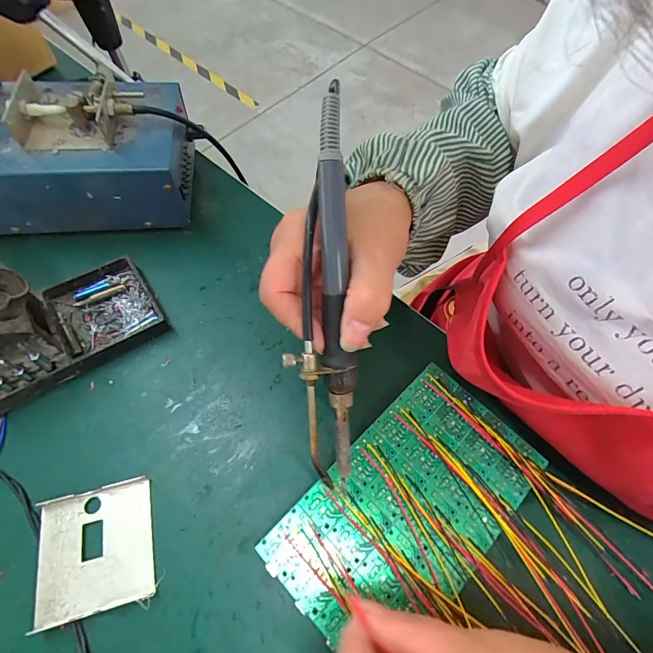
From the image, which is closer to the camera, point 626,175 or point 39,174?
point 626,175

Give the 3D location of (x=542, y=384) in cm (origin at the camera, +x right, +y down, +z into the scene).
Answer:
(16.8, 4.5, 29.4)

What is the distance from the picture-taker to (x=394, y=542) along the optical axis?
0.773 ft

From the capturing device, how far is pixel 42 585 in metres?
0.223

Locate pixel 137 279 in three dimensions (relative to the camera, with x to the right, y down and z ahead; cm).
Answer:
(-15.8, -3.9, 31.6)

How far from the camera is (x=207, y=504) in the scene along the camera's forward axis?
0.251 metres

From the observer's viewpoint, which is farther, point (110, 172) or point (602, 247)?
point (110, 172)

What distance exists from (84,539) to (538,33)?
43.9cm

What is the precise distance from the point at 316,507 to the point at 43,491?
0.592 feet

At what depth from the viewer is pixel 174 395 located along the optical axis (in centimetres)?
28.3

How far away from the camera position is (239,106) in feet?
6.738

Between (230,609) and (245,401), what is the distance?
12.7 centimetres

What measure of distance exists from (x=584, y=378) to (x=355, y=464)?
0.499ft

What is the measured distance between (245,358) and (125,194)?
168 millimetres

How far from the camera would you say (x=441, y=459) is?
258mm

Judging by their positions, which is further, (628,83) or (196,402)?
(196,402)

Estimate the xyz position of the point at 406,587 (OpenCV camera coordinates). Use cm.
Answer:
(4.7, 15.5, 22.4)

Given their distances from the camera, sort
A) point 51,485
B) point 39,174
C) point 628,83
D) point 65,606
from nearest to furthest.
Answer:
point 628,83 < point 65,606 < point 51,485 < point 39,174

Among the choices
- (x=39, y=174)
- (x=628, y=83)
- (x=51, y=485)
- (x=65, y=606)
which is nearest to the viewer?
(x=628, y=83)

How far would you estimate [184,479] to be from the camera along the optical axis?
25.8 cm

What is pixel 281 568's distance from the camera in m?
0.225

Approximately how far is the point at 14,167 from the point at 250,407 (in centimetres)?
25.7

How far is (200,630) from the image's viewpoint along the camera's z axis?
22.1cm
